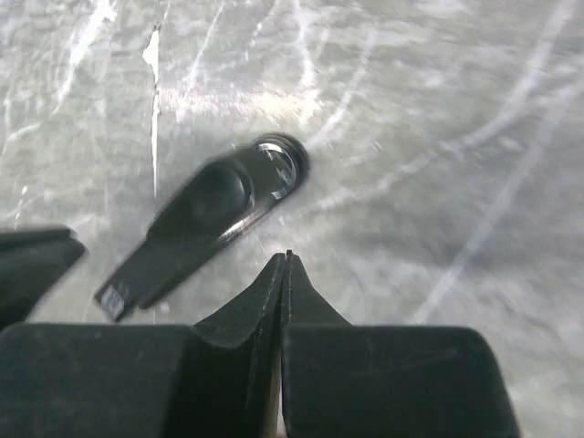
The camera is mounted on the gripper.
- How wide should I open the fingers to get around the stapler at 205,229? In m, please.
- 0.031 m or so.
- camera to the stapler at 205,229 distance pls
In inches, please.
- About 5.9 in.
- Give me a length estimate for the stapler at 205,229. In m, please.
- Roughly 0.150 m at its longest.
